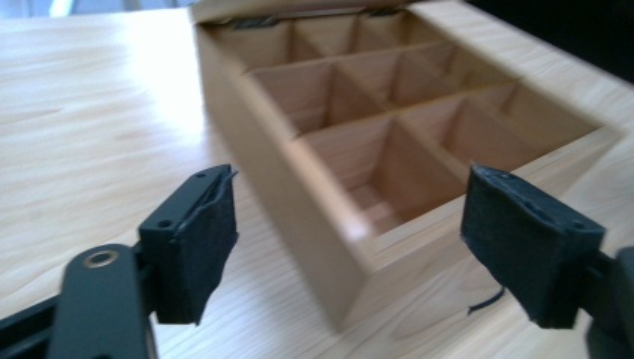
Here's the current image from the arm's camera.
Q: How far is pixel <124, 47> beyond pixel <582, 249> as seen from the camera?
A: ~284 mm.
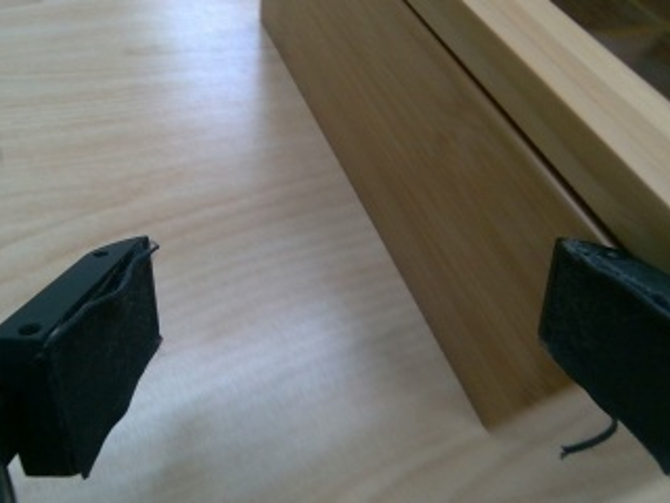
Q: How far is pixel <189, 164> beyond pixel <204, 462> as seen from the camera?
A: ~56 mm.
